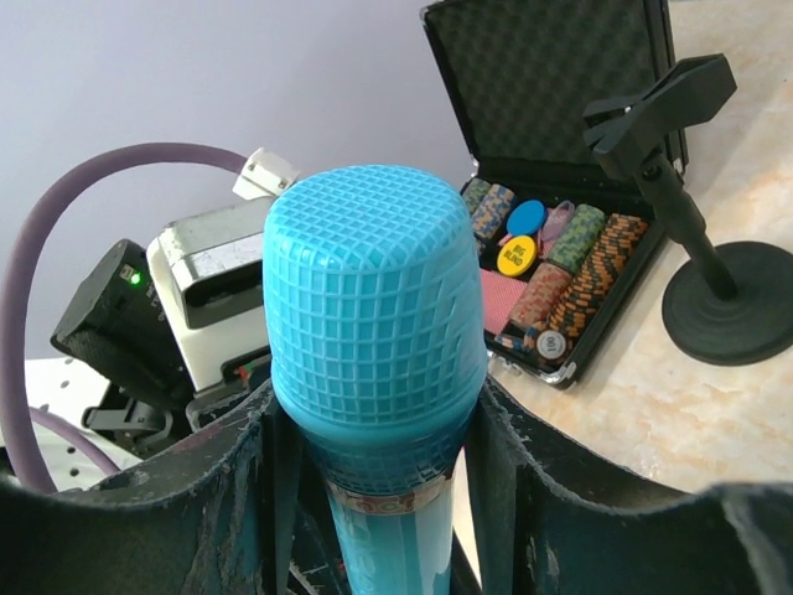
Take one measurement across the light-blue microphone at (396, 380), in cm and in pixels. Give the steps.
True span ~ 4.3 cm
Edge pixels: (276, 390), (485, 373)
Apparent span = sqrt((485 - 276)**2 + (390 - 373)**2) = 210 px
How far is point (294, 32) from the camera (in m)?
0.648
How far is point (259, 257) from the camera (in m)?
0.178
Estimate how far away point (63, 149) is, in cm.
59.6
